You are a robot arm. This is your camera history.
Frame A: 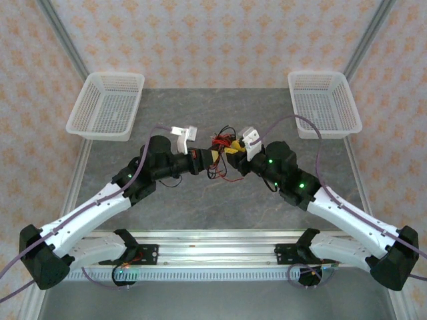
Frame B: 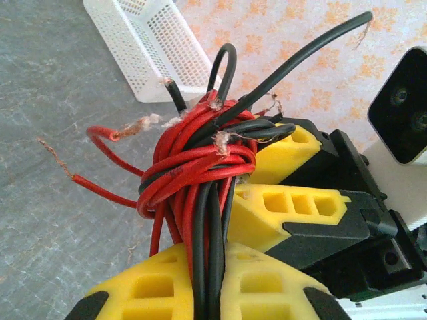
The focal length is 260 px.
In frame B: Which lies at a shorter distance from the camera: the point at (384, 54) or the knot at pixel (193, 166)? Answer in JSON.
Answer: {"estimate": "knot at pixel (193, 166)"}
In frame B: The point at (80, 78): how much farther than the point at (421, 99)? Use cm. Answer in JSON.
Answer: {"estimate_cm": 37.1}
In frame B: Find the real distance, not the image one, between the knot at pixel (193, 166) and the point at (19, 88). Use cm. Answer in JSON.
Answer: {"estimate_cm": 42.4}
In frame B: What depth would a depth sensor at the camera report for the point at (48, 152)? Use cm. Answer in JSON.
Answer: {"estimate_cm": 37.2}
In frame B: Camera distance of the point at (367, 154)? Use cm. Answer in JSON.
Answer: {"estimate_cm": 16.1}
